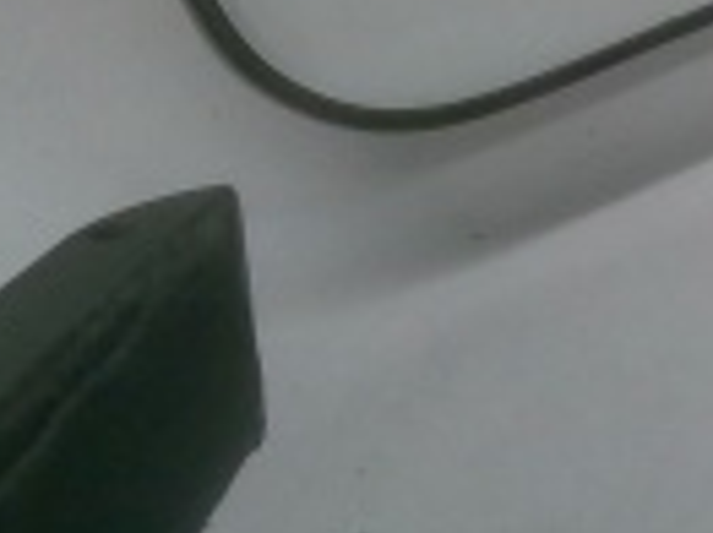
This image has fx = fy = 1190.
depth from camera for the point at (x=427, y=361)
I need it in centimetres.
18.1 cm.
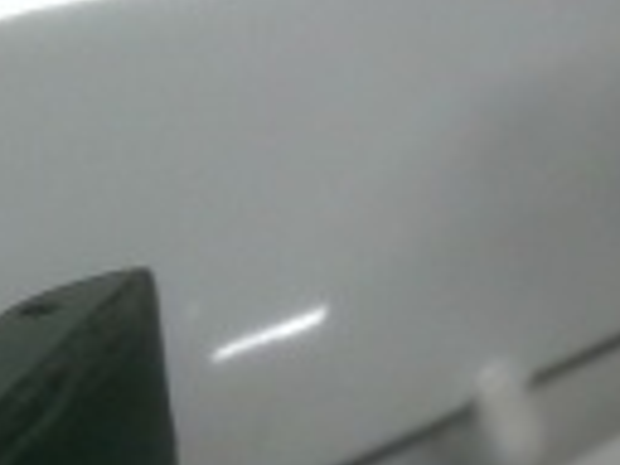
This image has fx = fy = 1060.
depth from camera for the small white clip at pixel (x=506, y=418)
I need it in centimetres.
21.5 cm.
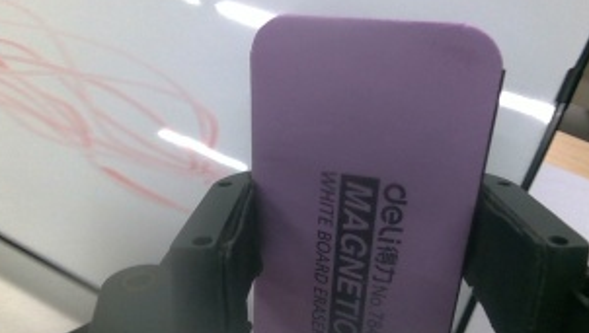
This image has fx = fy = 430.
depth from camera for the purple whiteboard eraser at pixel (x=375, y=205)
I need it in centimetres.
8.3 cm.
